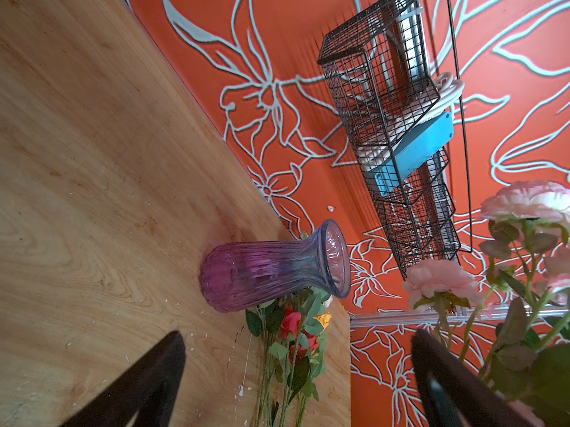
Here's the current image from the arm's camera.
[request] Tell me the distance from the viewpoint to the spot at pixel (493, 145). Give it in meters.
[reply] About 0.44 m.
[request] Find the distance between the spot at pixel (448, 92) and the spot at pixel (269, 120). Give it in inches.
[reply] About 13 in.
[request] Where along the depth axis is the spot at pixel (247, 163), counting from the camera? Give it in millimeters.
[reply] About 586 mm.
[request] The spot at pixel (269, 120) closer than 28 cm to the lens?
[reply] No.
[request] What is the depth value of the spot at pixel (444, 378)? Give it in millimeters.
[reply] About 70 mm.
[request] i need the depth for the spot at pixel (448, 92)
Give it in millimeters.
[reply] About 320 mm.
